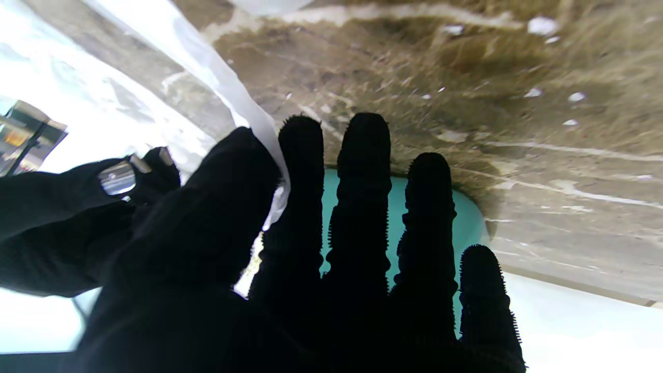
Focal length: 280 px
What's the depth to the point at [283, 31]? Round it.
Maybe 0.11 m.

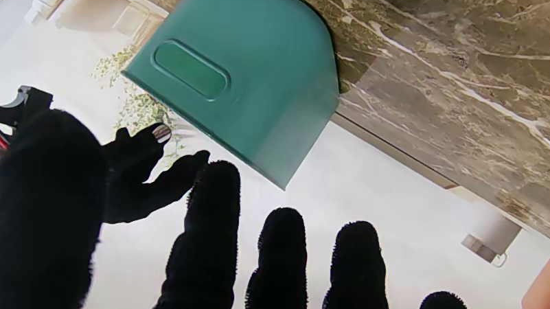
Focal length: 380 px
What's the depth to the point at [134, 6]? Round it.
Maybe 0.87 m.

